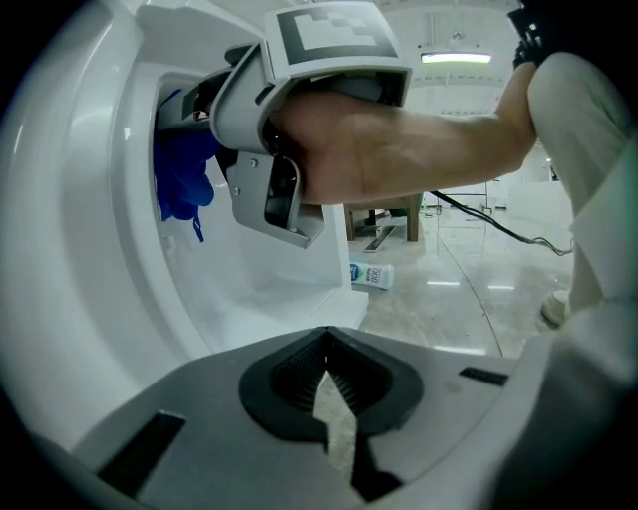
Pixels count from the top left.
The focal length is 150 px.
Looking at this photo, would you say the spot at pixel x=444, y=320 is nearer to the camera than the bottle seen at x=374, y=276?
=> Yes.
